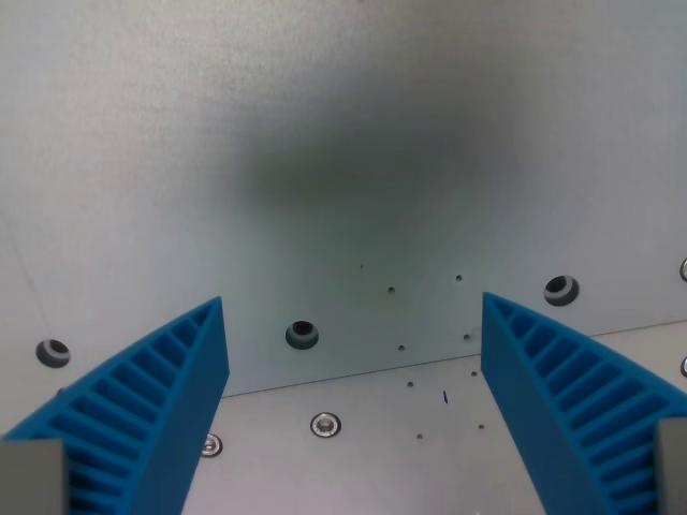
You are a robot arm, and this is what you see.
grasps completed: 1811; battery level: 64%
[request] please estimate depth for the flat grey metal plate @ (344, 129)
(in cm) Digits only.
[reply] 30.9
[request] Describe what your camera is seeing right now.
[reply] Two blue ribbed gripper fingers are held open over a bare grey surface with several holes and a seam running across it.
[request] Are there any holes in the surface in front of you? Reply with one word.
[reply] Yes
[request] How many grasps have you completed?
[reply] 1811 grasps
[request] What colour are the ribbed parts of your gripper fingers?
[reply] Blue
